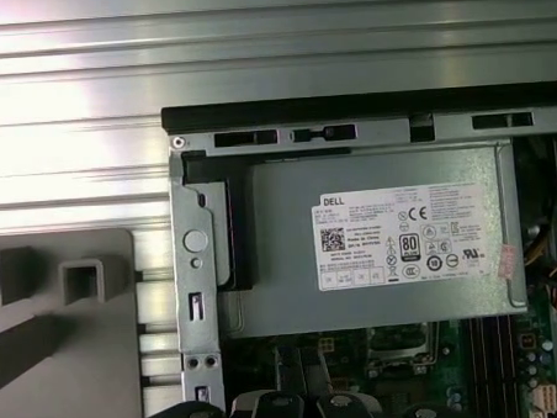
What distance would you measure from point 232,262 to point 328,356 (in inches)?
6.98

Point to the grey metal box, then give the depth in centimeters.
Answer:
(275,250), 21.7 centimeters

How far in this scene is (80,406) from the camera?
365 millimetres

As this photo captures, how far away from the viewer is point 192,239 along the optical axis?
20.3 centimetres

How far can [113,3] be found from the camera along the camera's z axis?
0.369 m

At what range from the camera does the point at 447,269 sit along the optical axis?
0.220m

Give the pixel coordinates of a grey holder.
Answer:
[59, 312]

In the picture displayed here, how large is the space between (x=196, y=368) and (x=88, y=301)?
197 mm

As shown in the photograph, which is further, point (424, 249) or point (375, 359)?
point (375, 359)

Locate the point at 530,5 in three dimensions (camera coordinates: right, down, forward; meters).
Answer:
(0.202, -0.163, 0.382)

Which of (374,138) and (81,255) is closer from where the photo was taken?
(374,138)

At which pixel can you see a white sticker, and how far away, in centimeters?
(404, 237), 21.9 centimeters

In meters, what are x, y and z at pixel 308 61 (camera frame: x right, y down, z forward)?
(0.024, -0.116, 0.376)

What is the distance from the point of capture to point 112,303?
36.6 centimetres

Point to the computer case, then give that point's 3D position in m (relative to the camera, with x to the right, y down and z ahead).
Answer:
(369,112), at (0.039, -0.041, 0.208)

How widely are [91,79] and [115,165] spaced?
0.229 feet

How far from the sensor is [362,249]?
218 millimetres

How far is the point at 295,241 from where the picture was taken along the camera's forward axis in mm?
217

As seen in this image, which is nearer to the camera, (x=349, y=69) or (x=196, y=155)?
(x=196, y=155)

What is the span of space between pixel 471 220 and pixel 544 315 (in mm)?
196

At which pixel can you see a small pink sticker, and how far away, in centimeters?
(510, 260), 22.1 centimeters

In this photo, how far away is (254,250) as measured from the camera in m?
0.216
